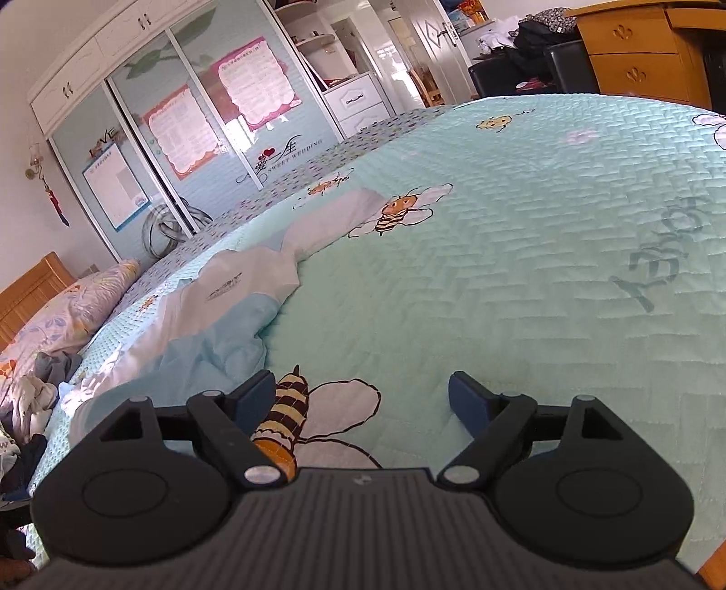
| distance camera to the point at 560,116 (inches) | 16 |
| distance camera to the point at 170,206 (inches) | 91 |
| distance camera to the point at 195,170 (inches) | 89 |
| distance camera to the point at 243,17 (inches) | 69 |
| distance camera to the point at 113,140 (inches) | 76 |
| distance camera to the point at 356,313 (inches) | 11 |
